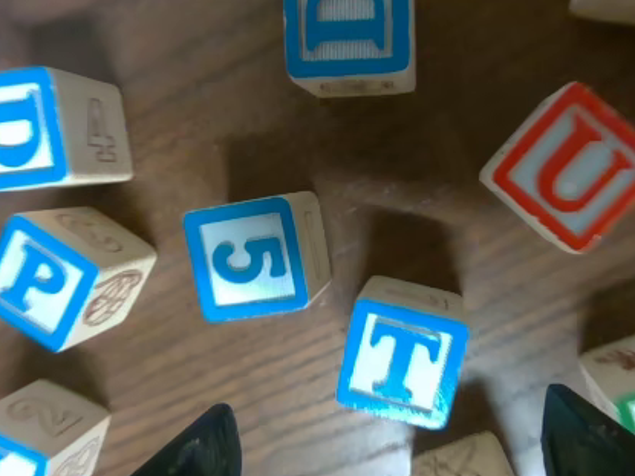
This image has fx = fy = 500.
How wide is the wooden cube at [69, 268] where the fingers would close on it (millimeters)? Reply in plain English.
A gripper closing on the wooden cube at [69, 268] needs an opening of about 43 mm.
Where along the depth axis is the wooden cube at [69, 268], counting from the camera (millimeters)? Reply in plain English.
In this image, the depth of the wooden cube at [69, 268] is roughly 135 mm.
